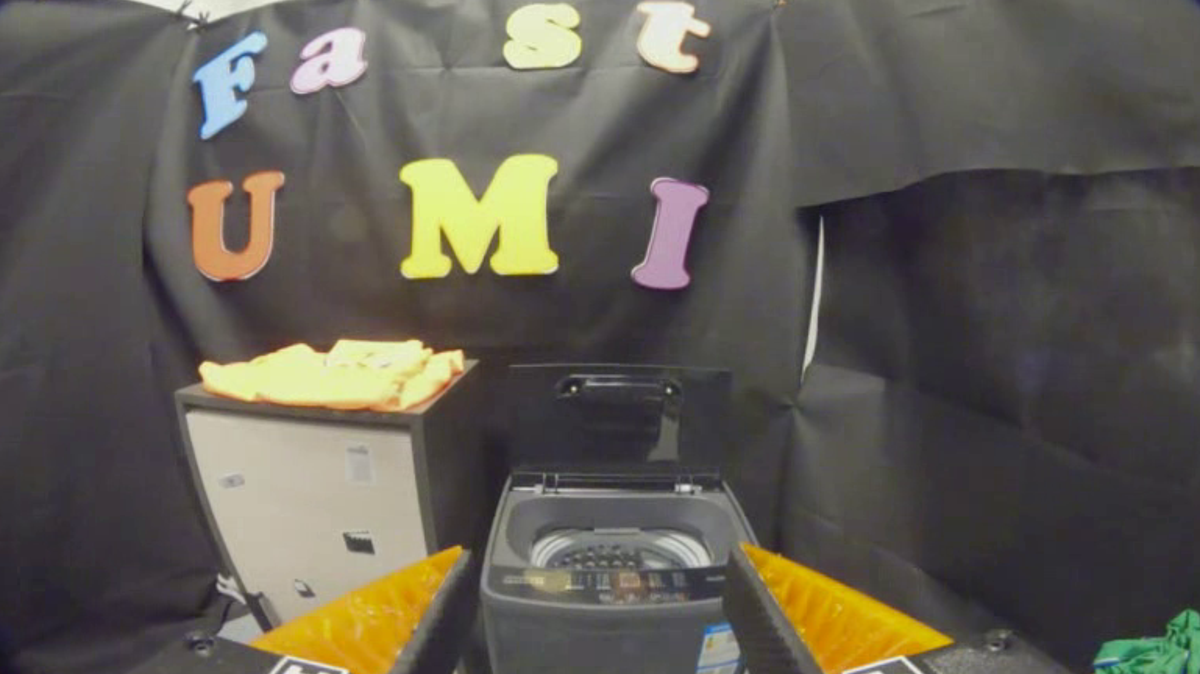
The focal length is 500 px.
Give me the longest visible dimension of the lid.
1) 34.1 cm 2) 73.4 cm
1
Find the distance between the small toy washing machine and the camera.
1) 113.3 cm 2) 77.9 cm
2
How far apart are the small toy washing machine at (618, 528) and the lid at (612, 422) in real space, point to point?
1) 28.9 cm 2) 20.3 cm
2
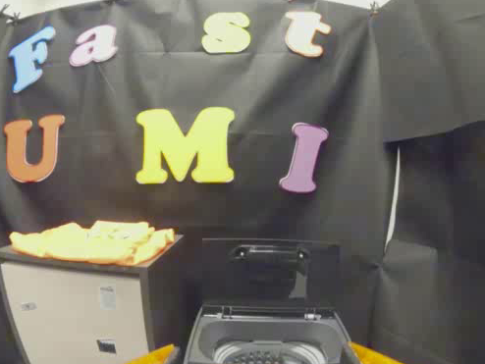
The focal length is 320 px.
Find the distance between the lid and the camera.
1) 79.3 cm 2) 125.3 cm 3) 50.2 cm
1
